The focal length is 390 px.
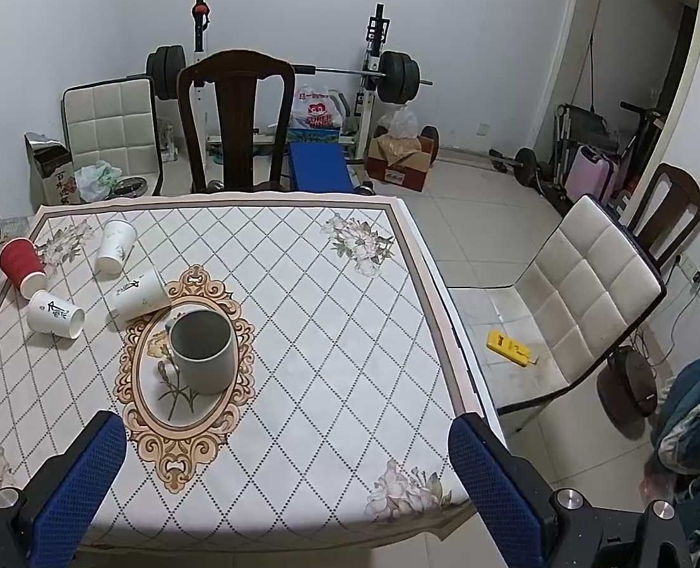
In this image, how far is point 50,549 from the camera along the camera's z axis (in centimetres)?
5.2

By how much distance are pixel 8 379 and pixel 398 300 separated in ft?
2.238

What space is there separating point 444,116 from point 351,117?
73.8 centimetres

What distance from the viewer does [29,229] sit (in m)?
0.650

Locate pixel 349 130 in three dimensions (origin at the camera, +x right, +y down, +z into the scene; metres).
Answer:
(0.020, -0.963, 2.327)

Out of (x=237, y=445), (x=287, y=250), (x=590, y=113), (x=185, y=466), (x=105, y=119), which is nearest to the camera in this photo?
(x=185, y=466)

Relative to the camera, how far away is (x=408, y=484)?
0.459 meters

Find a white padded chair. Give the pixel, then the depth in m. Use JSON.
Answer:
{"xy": [586, 304], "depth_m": 0.938}

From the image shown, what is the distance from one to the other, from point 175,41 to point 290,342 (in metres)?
2.100

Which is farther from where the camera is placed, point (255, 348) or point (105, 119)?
point (105, 119)

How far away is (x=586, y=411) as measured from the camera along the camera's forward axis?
142.4 cm

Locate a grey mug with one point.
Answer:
[202,350]

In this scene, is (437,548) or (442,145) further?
(442,145)

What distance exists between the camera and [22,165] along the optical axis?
896mm

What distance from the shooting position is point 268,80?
209.8 cm

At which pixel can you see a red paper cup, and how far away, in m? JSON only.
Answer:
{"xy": [23, 265], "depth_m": 0.512}

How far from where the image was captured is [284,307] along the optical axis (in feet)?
2.065

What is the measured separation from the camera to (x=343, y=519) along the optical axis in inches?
16.33

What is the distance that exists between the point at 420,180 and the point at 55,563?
2411 mm

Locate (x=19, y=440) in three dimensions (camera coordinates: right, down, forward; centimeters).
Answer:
(-45.8, 22.2, 36.8)
